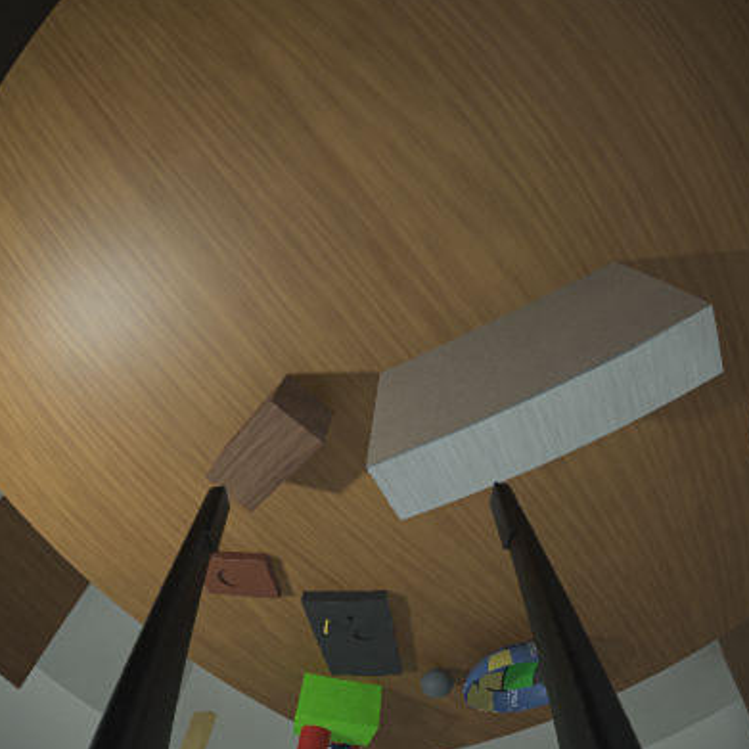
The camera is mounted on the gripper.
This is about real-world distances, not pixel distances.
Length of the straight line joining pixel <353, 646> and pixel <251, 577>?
approx. 14.6 centimetres
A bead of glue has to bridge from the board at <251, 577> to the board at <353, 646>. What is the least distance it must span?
approx. 2.3 centimetres
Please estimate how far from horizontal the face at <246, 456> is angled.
approx. 0°
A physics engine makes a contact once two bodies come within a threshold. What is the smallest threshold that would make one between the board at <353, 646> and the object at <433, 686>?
approx. 2.6 centimetres
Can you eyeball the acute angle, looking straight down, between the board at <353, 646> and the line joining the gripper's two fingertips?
approx. 81°
